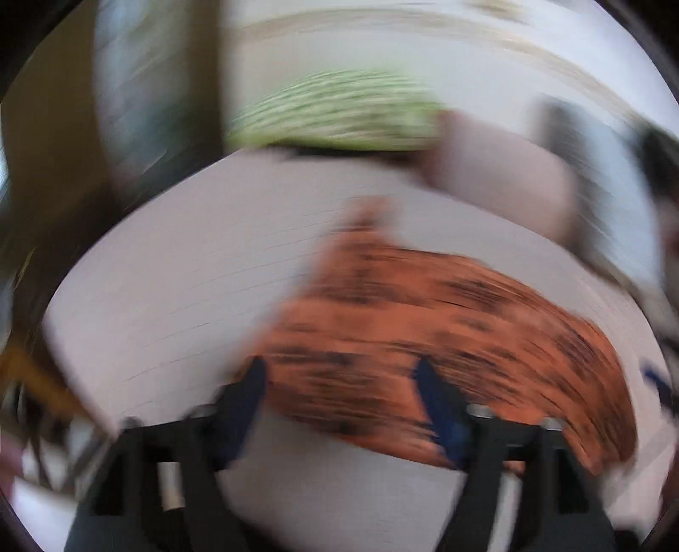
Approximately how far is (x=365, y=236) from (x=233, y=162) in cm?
49.5

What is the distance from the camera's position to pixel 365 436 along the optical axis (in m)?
0.192

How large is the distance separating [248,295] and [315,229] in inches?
6.39

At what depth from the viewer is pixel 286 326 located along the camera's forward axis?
0.255 metres

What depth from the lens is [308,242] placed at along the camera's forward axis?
378 millimetres

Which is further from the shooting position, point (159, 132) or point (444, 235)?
point (159, 132)

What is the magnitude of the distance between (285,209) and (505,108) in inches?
31.93

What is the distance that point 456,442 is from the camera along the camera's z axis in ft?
0.227

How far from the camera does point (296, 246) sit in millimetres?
369

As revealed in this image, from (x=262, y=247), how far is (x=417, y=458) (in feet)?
1.074

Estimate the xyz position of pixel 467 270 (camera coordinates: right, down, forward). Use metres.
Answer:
(0.177, -0.029, 0.324)

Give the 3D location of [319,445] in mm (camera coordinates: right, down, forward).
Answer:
(-15, 129, 191)

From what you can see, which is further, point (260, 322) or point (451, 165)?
point (451, 165)

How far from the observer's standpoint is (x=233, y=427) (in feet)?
0.225

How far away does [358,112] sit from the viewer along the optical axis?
456mm

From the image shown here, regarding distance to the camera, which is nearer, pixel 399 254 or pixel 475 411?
pixel 475 411

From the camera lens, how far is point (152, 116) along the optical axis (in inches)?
22.64
